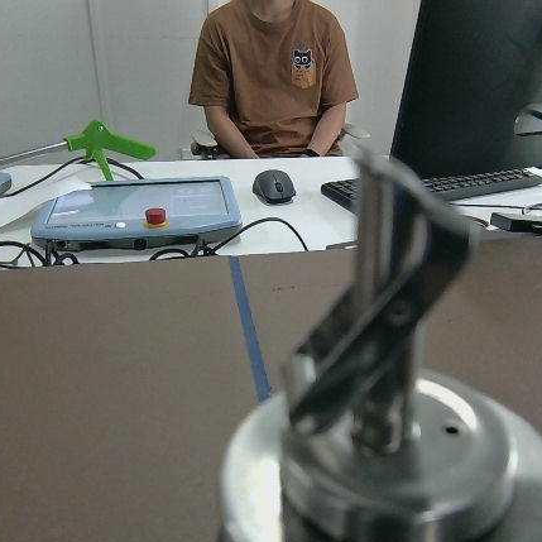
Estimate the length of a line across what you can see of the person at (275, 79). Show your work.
Actual size ~ 52.7 cm
Opposite edges: (192, 79), (354, 79)
Size in the image = 354 - 192 = 162 px
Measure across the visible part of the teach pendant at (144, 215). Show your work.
Actual size ~ 29.9 cm
Opposite edges: (34, 220), (241, 211)
Size in the image = sqrt((241 - 34)**2 + (220 - 211)**2) = 207 px
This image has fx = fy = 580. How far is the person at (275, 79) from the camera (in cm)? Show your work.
Distance from the camera = focal length * actual size / size in the image = 580 * 52.7 / 162 = 188.7 cm
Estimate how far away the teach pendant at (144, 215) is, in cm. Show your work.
Distance from the camera = focal length * actual size / size in the image = 580 * 29.9 / 207 = 83.8 cm
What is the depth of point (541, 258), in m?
0.63
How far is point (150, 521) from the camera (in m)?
0.32
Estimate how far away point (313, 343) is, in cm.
17.1
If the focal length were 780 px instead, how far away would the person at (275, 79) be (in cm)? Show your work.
Distance from the camera = focal length * actual size / size in the image = 780 * 52.7 / 162 = 253.7 cm
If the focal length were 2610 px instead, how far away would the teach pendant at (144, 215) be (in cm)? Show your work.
Distance from the camera = focal length * actual size / size in the image = 2610 * 29.9 / 207 = 377.0 cm
